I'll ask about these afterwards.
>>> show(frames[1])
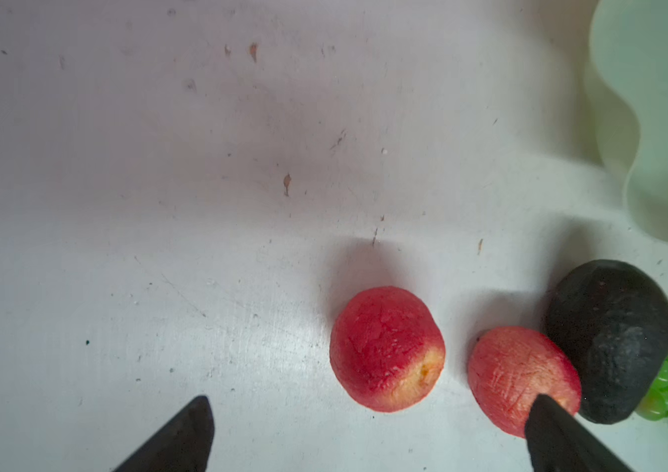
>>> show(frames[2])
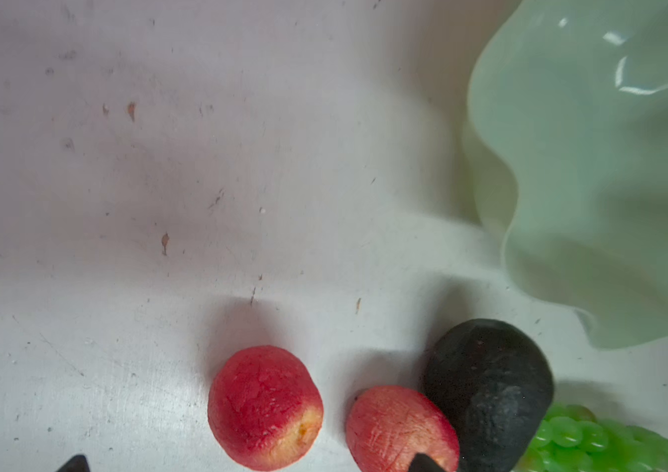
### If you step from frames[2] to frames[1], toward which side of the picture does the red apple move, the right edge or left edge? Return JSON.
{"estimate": "right edge"}

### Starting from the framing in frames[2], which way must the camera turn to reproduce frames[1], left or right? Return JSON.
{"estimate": "left"}

